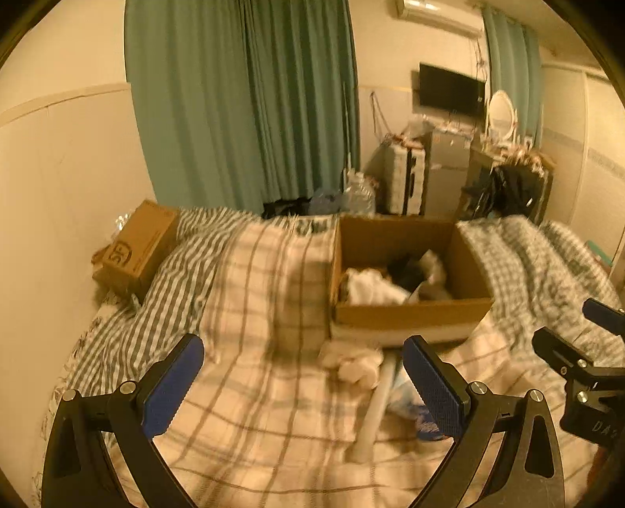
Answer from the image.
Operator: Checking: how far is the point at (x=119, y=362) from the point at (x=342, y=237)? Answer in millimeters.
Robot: 454 millimeters
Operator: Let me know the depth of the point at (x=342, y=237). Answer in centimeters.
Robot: 42.0 centimeters
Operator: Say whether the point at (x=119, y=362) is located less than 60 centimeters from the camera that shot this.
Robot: yes
